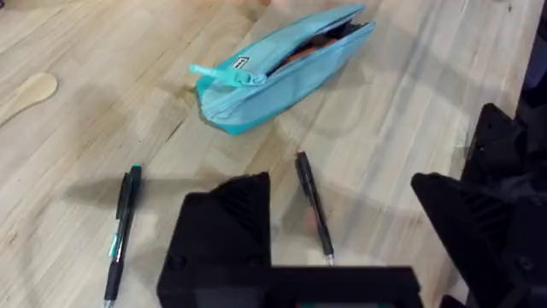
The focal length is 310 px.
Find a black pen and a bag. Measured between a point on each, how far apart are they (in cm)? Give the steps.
Black pen: pixel (132, 178), depth ≈ 31.4 cm
Bag: pixel (257, 84), depth ≈ 28.8 cm
Gap in the image plane ≈ 15.6 cm
Depth gap = 31.4 - 28.8 = 2.6 cm
Straight-line distance = sqrt(gap in the image plane^2 + depth gap^2) = sqrt(15.6^2 + 2.6^2) = 15.8 cm
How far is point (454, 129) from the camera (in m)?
0.49
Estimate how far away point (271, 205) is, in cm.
36.5
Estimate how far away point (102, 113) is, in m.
0.33
